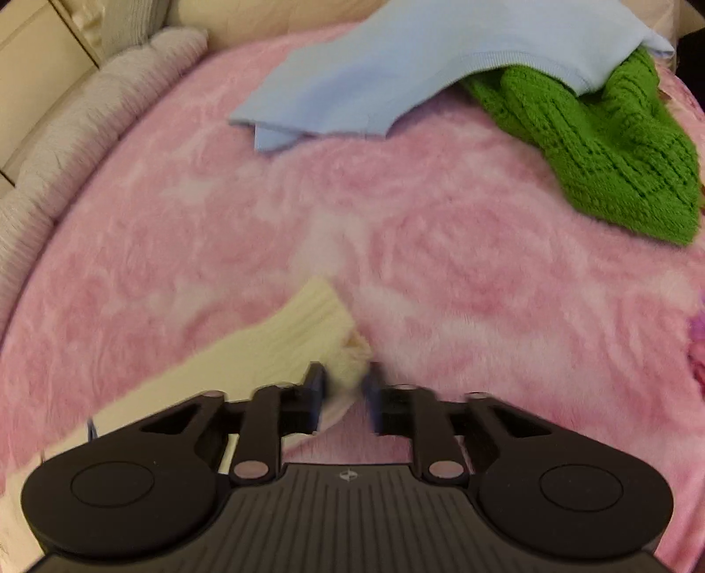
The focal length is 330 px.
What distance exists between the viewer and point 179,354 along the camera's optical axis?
0.211 metres

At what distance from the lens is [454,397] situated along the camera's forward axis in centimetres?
13.8

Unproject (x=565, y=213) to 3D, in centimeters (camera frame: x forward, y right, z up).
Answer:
(15.4, 12.2, 4.9)

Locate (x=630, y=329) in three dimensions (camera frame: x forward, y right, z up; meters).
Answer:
(0.114, 0.133, -0.014)

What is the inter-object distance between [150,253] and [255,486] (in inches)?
12.02

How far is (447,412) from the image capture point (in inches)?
3.42

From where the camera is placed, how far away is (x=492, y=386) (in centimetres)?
13.4

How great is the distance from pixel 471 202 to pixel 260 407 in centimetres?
16.3

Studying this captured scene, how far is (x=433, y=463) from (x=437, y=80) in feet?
0.844

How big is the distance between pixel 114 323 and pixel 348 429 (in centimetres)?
26.4

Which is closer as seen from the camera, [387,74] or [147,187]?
[387,74]

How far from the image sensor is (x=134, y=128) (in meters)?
0.514

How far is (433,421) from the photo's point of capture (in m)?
0.077

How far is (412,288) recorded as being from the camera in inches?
6.74

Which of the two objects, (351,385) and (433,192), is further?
(433,192)

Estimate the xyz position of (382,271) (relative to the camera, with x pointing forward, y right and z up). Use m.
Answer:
(0.183, 0.018, 0.016)

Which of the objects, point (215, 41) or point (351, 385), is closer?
point (351, 385)

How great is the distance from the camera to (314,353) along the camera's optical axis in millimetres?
153

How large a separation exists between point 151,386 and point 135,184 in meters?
0.358

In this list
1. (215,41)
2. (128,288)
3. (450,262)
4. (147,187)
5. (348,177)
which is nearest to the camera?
(450,262)

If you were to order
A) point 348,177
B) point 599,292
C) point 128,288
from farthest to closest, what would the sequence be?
point 128,288 > point 348,177 > point 599,292

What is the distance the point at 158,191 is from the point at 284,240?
24.2cm

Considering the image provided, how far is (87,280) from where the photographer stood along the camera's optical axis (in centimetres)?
32.2
